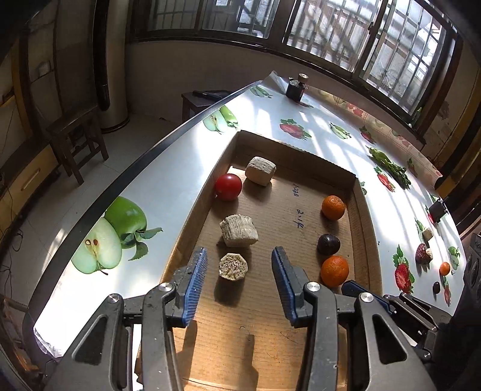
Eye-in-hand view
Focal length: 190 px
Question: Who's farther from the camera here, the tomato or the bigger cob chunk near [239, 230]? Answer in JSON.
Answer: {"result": "tomato"}

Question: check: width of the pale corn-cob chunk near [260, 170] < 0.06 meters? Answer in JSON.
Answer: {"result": true}

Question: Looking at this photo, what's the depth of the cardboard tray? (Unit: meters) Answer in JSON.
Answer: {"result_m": 0.213}

